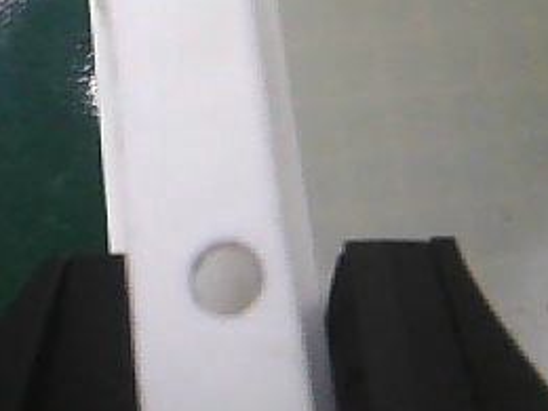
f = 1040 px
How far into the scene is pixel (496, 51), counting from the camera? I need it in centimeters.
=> It's 32.8 cm away.
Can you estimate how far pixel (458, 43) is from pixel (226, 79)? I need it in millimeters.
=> Estimated: 238 mm.
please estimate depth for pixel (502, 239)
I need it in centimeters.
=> 31.7 cm.
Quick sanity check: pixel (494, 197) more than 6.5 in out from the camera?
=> Yes
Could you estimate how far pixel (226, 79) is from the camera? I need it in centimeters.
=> Around 10.1 cm.
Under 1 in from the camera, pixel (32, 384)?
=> No
